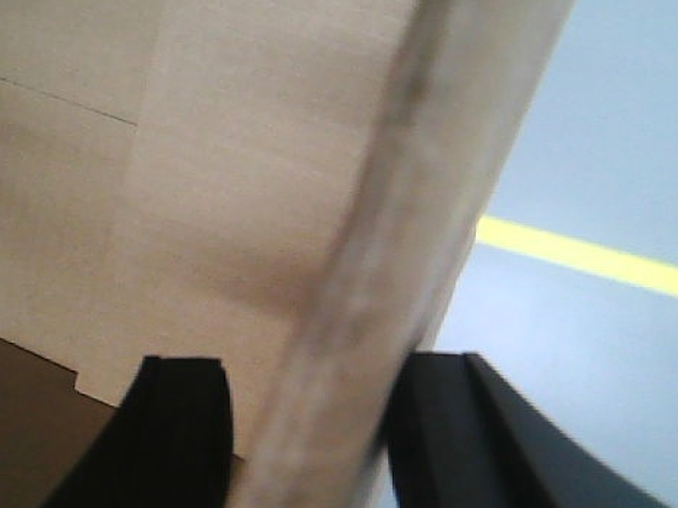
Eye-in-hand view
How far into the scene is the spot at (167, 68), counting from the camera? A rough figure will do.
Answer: 0.31 metres
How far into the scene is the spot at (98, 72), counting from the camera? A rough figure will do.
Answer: 0.32 metres
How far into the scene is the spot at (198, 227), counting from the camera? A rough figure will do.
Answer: 0.31 metres
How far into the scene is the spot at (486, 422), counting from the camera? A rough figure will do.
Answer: 0.10 metres
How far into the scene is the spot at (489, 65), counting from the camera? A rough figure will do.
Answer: 0.10 metres
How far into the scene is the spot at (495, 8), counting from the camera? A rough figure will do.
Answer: 0.10 metres
